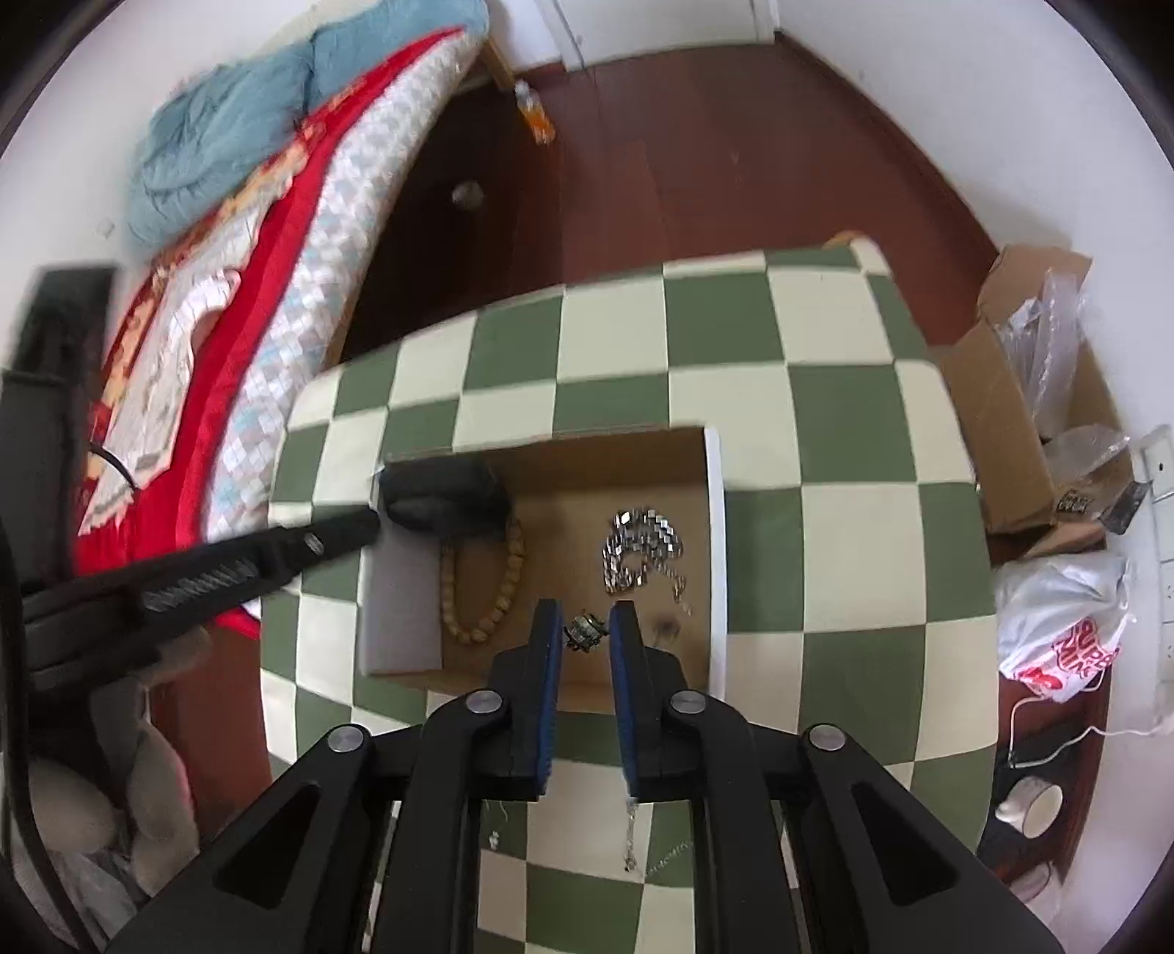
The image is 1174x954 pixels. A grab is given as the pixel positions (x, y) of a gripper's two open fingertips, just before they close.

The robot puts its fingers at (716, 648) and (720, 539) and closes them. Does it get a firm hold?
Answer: No

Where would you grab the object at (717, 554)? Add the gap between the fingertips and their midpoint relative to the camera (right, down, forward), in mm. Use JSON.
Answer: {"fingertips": [[687, 593], [751, 591]], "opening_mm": 28, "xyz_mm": [58, 40, 186]}

